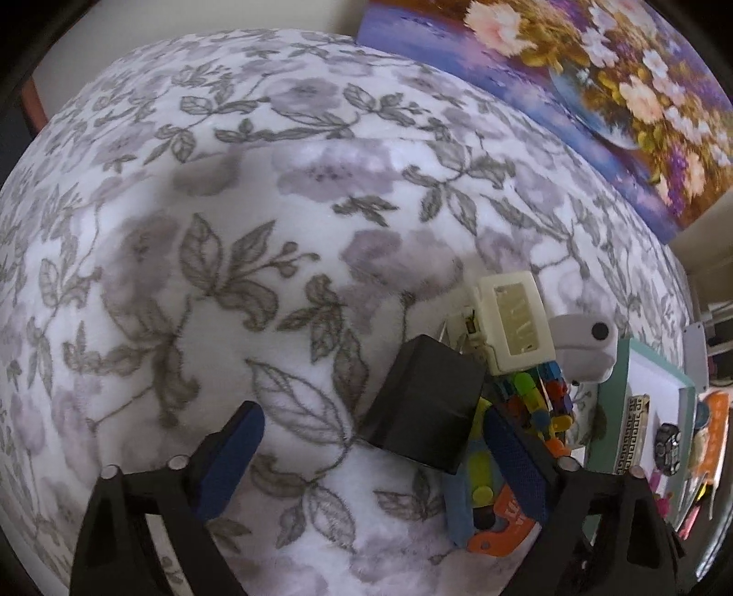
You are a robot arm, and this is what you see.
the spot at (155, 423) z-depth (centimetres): 10.3
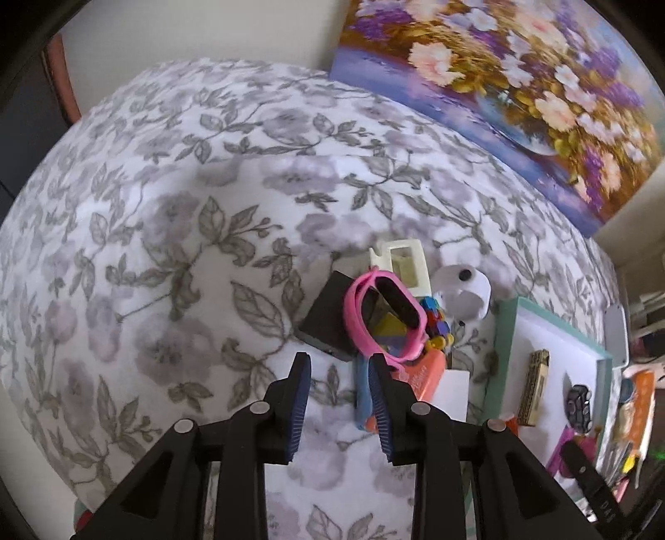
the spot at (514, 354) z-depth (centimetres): 20.8
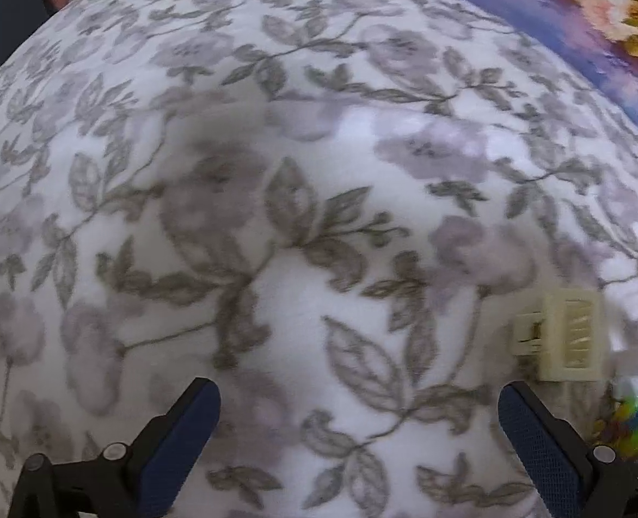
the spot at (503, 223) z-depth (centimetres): 17.8
